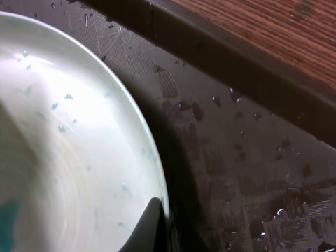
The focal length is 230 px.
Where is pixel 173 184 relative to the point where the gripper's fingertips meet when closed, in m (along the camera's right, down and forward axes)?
(0.004, -0.008, 0.009)

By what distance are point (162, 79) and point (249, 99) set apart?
1.59 inches

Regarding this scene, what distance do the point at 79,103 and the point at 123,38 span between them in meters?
0.038

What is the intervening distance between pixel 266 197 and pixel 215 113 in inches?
1.67

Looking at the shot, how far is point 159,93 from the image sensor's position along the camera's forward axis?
0.348 ft

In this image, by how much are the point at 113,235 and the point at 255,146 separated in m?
0.075

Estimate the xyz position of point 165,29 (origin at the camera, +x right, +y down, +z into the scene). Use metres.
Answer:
(-0.001, -0.044, 0.103)

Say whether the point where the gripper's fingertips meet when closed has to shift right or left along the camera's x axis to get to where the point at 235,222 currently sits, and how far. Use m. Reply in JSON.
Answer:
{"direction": "right", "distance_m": 0.031}

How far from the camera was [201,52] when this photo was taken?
3.94 inches

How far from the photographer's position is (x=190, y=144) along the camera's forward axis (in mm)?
103

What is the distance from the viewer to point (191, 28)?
97 millimetres

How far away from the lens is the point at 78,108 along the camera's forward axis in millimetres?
107

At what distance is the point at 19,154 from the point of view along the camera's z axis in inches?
4.43

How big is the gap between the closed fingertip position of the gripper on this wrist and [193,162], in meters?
0.023

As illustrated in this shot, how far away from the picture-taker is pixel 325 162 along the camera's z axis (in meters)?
0.095

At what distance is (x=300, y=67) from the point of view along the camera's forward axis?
0.099 meters

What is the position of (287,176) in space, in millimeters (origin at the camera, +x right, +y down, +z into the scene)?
(51, 22, 97)

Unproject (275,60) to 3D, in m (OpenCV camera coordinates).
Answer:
(0.047, -0.028, 0.098)

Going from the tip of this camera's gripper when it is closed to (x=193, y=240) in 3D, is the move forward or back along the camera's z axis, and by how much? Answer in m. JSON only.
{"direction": "back", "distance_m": 0.034}

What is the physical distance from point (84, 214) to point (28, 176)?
0.035 meters

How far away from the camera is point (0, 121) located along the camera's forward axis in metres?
0.115

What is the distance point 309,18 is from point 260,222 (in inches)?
3.62
